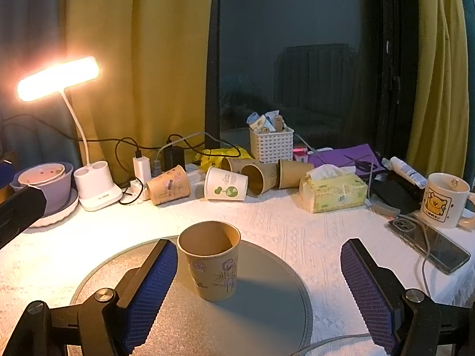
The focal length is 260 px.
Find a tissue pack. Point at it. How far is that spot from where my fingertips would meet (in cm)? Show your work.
Where the fingertips would meet: at (260, 243), depth ≈ 12.9 cm
Tissue pack: at (333, 192), depth ≈ 50.1 cm
Ahead = object depth - fingertip depth = 50.1 - 12.9 = 37.2 cm
Right of the fingertips ≈ 14.6 cm
Down from the fingertips ≈ 0.6 cm
Total distance = sqrt(ahead^2 + right^2 + down^2) = sqrt(37.2^2 + 14.6^2 + 0.6^2) = 40.0 cm
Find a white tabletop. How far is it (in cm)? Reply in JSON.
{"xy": [306, 229], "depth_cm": 46.4}
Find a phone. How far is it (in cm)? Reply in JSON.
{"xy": [445, 251], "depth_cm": 34.8}
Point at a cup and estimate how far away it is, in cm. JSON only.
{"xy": [213, 261], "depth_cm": 26.6}
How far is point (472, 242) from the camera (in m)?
0.362
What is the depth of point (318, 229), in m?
0.461
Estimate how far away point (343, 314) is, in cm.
27.9
